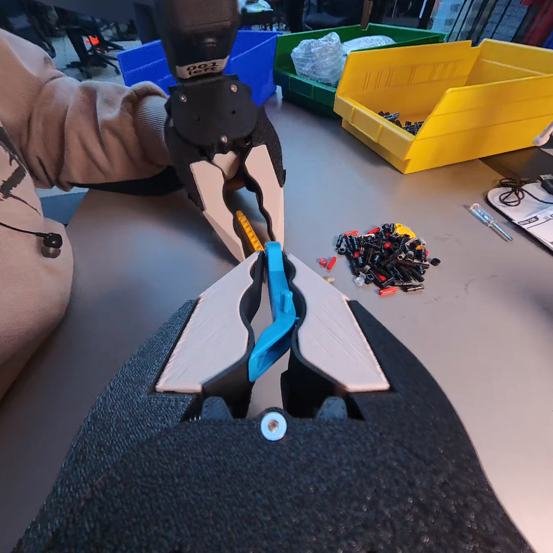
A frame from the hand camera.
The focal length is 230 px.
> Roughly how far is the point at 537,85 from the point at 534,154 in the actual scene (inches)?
5.3
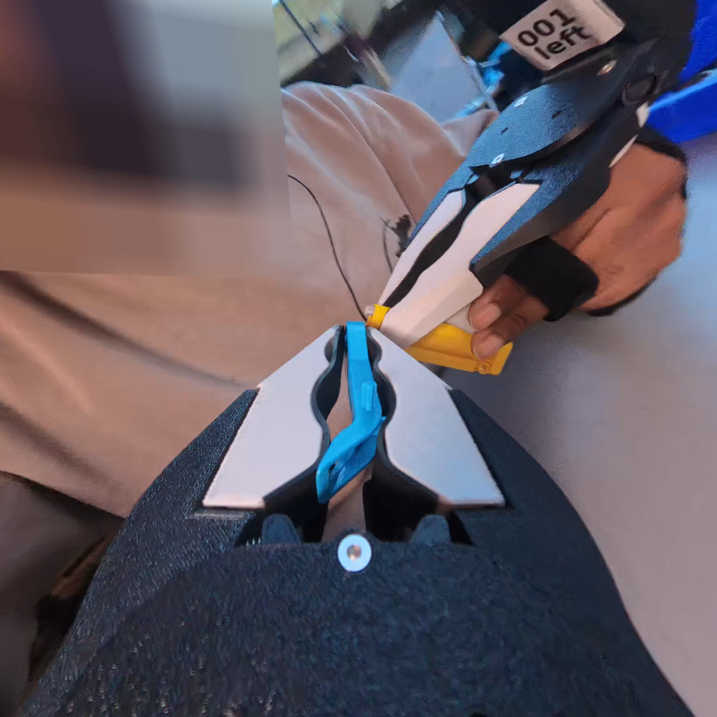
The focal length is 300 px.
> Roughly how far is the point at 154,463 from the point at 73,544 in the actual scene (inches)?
3.6
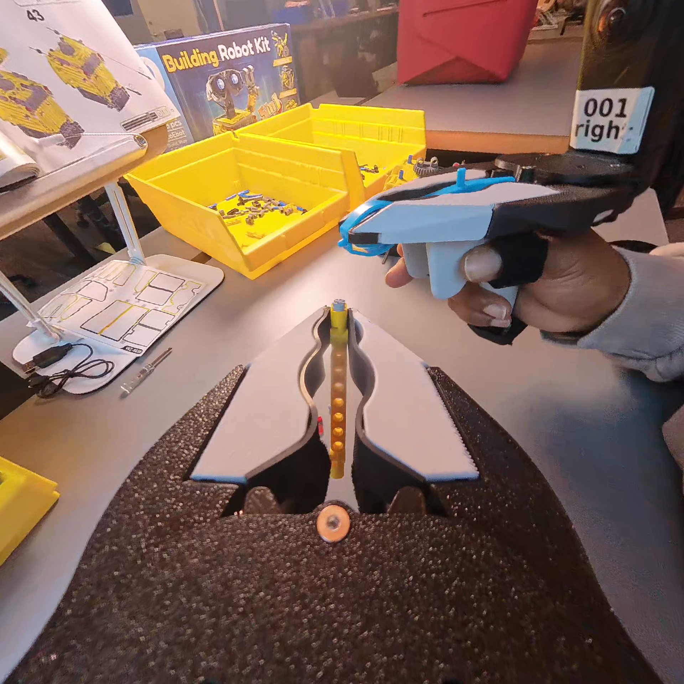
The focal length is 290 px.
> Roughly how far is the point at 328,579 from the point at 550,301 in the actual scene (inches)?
8.3
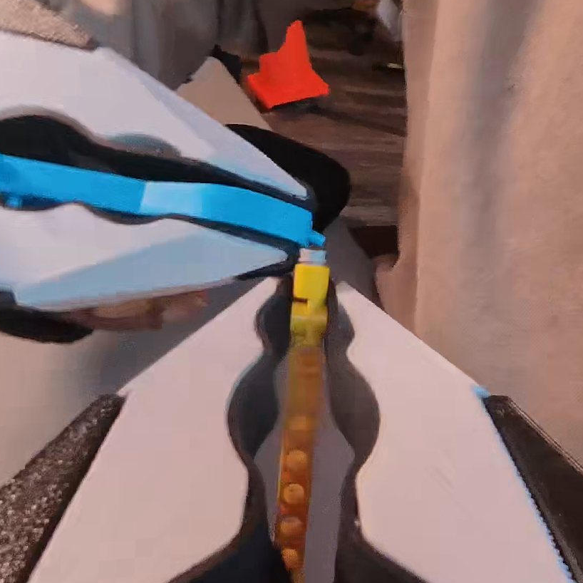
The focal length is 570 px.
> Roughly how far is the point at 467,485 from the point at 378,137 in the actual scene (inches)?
101.9
